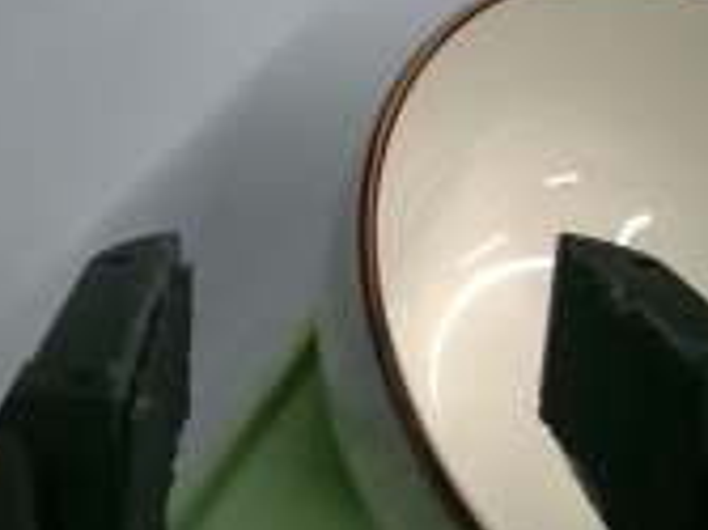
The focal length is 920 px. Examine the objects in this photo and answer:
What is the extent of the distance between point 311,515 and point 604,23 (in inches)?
4.05

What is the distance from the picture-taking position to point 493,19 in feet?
0.510

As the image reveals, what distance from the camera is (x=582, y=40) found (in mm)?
166

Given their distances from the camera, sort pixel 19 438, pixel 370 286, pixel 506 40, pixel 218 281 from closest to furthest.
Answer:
pixel 19 438, pixel 370 286, pixel 506 40, pixel 218 281

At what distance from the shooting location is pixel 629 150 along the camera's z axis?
0.184 metres

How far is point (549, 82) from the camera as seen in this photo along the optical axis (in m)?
0.172

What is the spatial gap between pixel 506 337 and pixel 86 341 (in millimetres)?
128

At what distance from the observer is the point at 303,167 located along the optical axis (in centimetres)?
20.1

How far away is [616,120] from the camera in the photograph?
18.0 cm

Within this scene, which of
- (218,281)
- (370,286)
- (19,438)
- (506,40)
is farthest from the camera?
(218,281)

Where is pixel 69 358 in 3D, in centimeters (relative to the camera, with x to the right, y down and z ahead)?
(-2.4, 0.8, 7.6)

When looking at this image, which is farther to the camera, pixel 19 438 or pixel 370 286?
pixel 370 286

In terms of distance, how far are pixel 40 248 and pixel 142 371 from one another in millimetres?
107

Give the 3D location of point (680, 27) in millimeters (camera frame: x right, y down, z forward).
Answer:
(57, -42, 166)

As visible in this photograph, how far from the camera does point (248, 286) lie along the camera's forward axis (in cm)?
18.5

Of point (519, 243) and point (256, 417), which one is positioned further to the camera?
point (519, 243)

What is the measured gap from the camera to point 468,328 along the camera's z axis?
7.54 inches

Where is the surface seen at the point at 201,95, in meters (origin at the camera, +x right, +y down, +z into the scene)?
(-0.034, -0.038, 0.202)

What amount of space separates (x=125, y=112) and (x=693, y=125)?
114mm

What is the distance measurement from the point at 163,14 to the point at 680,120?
113mm

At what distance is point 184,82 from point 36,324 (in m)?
0.065

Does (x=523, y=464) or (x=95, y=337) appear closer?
(x=95, y=337)

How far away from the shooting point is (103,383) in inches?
2.86
